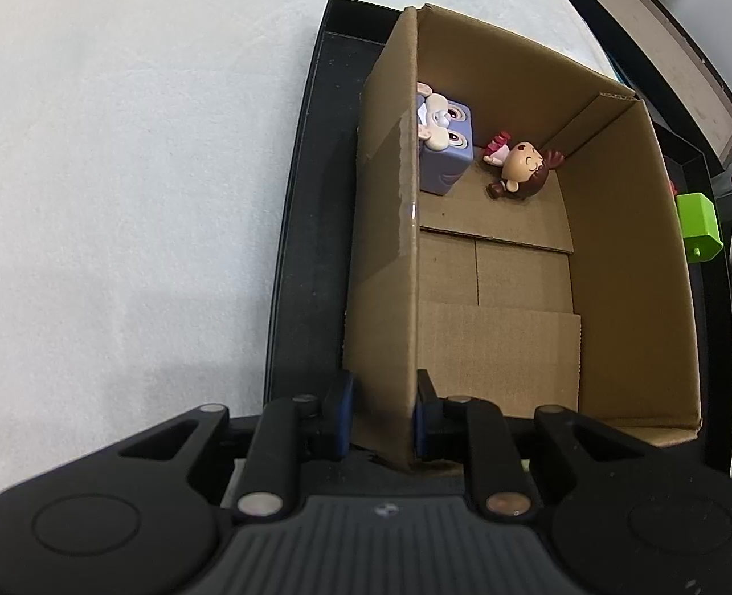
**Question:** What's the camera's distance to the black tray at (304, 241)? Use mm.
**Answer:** Approx. 230 mm

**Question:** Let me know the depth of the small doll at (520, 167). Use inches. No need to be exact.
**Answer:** Approx. 10 in

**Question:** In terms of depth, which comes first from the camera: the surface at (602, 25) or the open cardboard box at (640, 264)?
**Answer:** The open cardboard box at (640, 264)

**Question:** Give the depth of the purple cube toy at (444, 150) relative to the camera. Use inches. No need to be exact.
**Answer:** Approx. 8 in

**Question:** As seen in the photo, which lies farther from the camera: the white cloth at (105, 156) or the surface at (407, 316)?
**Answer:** The white cloth at (105, 156)

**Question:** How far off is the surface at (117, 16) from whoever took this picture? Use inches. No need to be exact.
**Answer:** Approx. 9 in

